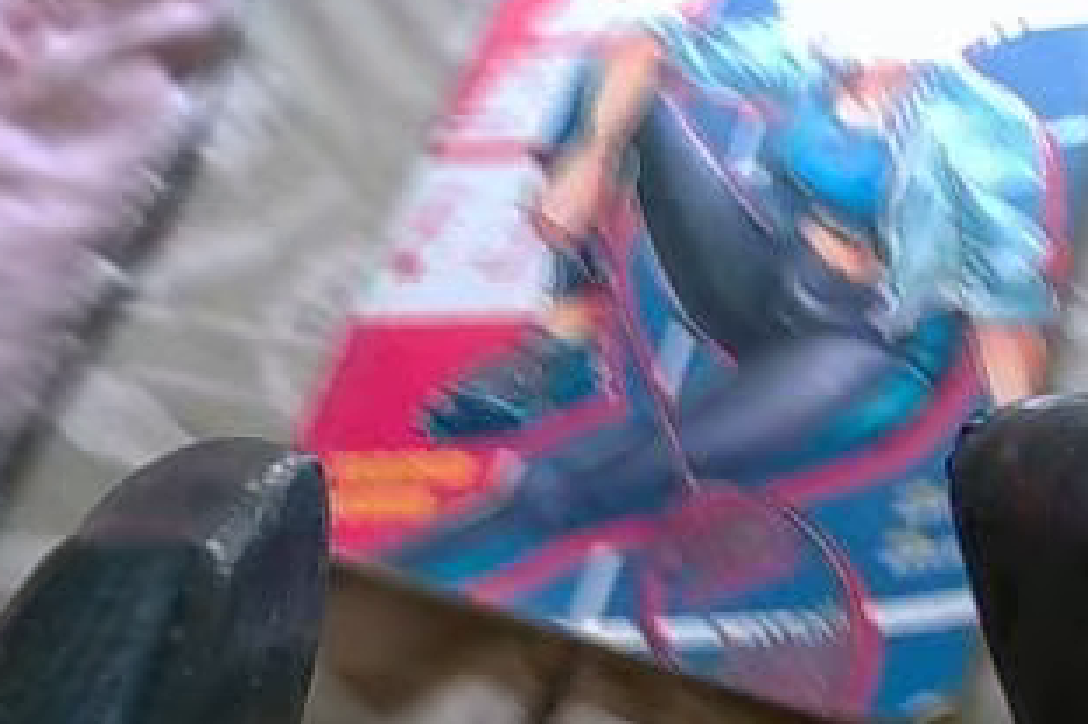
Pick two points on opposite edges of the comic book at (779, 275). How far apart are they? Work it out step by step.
Actual size ≈ 14.8 cm
Edge pixels: (415, 182), (1042, 342)
Size in pixels = √((1042 - 415)² + (342 - 182)²) = 647 px
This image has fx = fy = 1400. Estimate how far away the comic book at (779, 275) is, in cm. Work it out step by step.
Distance = focal length · actual size / size in pixels = 1400 · 14.8 / 647 = 32.0 cm
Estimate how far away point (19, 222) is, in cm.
32.3
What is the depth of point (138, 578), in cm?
7.0
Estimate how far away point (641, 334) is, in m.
0.308
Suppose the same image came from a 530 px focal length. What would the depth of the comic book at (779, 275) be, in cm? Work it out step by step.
Distance = focal length · actual size / size in pixels = 530 · 14.8 / 647 = 12.1 cm
